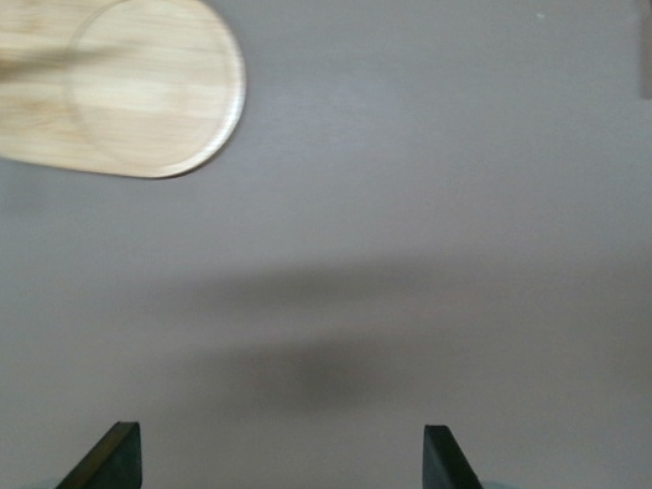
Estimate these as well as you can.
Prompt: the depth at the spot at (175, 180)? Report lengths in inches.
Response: 14.2 inches

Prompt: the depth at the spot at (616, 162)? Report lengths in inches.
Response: 14.9 inches

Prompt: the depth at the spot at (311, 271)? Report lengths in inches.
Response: 14.8 inches

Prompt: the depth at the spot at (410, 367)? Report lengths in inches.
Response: 15.3 inches

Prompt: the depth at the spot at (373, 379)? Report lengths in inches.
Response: 15.3 inches

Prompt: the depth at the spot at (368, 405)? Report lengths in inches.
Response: 15.3 inches

